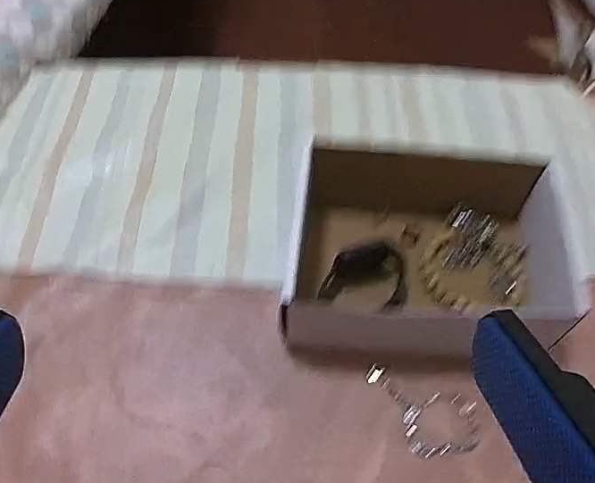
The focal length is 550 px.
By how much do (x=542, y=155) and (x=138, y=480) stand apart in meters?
0.41

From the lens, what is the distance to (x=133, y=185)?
0.42 metres

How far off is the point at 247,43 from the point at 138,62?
25.8cm

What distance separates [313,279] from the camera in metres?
0.38

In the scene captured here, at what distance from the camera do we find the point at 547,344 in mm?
330

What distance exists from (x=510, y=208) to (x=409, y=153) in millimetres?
104

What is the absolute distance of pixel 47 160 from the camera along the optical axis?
1.417ft

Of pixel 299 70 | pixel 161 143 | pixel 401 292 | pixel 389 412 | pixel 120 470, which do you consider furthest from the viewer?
pixel 299 70

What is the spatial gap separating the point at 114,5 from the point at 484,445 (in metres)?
1.36

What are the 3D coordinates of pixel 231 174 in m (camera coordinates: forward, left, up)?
(0.432, 0.052, 0.053)

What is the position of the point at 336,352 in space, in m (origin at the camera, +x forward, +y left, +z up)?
(0.356, -0.026, -0.073)

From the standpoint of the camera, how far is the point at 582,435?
0.07 meters

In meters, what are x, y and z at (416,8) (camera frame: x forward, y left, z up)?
(1.319, -0.324, 0.597)

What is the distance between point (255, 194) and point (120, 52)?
0.94 meters

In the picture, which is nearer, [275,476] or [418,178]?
[275,476]

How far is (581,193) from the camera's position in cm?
42.9

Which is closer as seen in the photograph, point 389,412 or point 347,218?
point 389,412

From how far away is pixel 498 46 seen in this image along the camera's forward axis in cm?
124.8

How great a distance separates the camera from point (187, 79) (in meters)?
0.49

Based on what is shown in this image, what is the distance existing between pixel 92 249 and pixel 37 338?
80mm

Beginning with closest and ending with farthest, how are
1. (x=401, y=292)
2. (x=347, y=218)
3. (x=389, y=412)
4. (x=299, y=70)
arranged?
(x=389, y=412)
(x=401, y=292)
(x=347, y=218)
(x=299, y=70)

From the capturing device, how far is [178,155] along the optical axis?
44.0cm

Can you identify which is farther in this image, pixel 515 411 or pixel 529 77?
pixel 529 77
